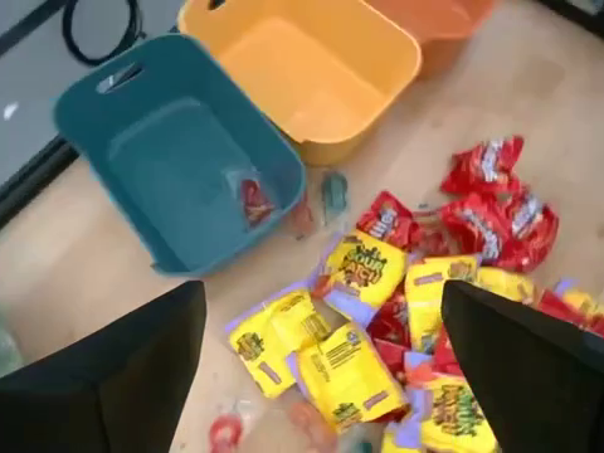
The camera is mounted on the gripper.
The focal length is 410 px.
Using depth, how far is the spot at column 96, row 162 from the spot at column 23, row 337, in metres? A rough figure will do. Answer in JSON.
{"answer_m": 0.17}
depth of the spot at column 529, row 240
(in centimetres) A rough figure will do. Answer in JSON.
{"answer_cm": 38}
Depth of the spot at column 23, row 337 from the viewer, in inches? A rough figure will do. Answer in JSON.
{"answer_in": 14}
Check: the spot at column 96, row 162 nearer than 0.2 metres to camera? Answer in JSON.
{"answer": false}
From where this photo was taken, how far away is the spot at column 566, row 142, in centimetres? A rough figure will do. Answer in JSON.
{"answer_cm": 44}
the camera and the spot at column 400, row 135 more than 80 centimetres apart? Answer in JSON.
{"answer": false}
